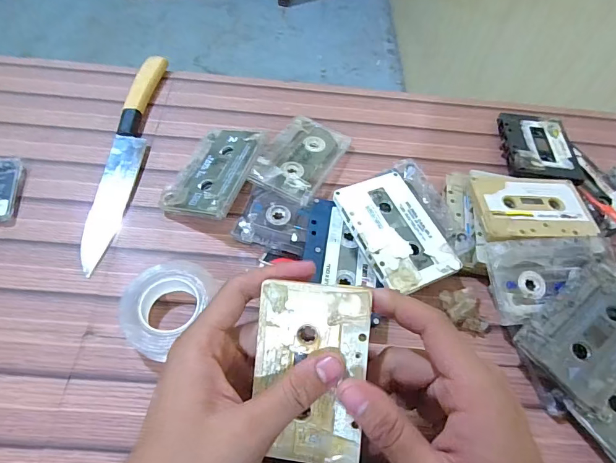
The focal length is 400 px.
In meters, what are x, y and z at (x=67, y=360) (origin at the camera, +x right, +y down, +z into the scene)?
(-0.167, 0.090, 0.279)

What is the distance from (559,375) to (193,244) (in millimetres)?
285

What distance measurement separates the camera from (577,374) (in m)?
0.27

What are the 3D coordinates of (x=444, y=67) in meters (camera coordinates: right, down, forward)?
(0.435, -0.522, 1.275)

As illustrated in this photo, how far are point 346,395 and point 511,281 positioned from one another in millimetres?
174

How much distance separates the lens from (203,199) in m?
0.33

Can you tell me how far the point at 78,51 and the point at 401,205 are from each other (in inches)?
70.79

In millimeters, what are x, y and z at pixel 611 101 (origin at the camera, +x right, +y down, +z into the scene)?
(432, -184, 570)

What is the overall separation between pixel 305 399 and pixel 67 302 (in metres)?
0.21

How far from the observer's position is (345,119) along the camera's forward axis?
0.42m

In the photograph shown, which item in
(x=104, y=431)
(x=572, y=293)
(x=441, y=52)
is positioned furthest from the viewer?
(x=441, y=52)

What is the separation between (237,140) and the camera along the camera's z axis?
37.4 centimetres

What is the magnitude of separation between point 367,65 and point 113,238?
5.323 feet

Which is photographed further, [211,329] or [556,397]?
[556,397]

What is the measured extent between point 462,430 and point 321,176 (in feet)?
0.78

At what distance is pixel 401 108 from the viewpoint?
441 mm

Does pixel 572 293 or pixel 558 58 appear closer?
pixel 572 293

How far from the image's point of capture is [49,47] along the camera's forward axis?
1.62 m

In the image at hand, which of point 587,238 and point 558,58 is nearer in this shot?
point 587,238

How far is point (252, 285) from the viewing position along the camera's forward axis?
233 mm

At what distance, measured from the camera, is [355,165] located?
395mm

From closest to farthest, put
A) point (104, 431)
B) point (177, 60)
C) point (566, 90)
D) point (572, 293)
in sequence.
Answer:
point (104, 431) < point (572, 293) < point (566, 90) < point (177, 60)

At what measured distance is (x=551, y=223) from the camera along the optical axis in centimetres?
33.2
